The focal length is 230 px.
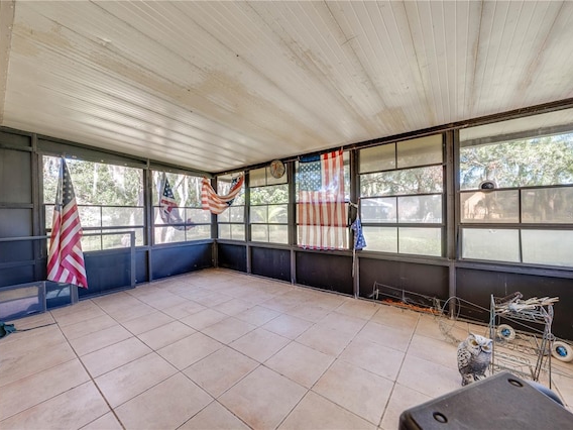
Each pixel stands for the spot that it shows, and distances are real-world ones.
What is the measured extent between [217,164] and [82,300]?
3.65 metres

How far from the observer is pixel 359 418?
170 centimetres

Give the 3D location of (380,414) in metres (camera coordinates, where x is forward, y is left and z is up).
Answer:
(1.74, -0.69, -1.47)

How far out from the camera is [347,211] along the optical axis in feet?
14.0

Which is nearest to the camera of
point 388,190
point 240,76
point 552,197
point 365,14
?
point 365,14

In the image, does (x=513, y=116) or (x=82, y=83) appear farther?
(x=513, y=116)

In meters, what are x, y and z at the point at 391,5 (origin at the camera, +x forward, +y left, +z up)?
(1.49, -0.66, 1.32)

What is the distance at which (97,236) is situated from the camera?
4222mm

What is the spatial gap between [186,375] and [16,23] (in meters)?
2.99

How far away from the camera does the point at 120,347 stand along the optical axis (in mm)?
2536

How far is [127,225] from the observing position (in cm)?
468

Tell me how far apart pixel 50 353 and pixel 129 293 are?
2.00 meters

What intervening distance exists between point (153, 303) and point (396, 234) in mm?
4196

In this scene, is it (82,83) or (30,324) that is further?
(30,324)

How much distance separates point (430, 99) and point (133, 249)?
18.1 ft

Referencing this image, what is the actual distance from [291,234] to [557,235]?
379cm

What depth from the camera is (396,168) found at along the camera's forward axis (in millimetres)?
3828

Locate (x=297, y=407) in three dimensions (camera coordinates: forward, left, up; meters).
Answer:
(1.79, -0.08, -1.48)

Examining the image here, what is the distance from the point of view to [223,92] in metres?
2.40

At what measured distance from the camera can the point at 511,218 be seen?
9.96ft

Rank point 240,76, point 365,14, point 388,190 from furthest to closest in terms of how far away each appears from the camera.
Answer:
point 388,190 > point 240,76 > point 365,14

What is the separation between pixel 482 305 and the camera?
3.22 meters

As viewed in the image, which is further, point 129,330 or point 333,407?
point 129,330
